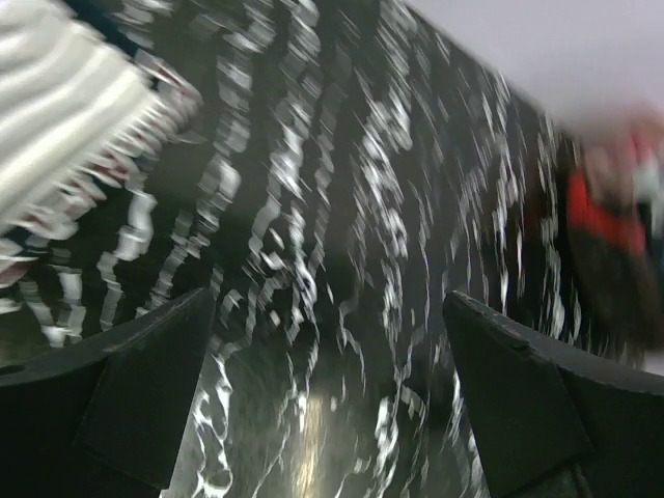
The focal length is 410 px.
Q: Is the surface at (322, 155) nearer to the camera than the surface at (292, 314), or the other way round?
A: The surface at (292, 314).
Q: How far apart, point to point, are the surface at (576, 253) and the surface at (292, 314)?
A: 46.9 cm.
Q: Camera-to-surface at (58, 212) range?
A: 26.3 cm.
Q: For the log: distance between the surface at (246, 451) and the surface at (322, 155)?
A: 26.7 cm.
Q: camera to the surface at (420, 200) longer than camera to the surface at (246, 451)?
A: Yes.
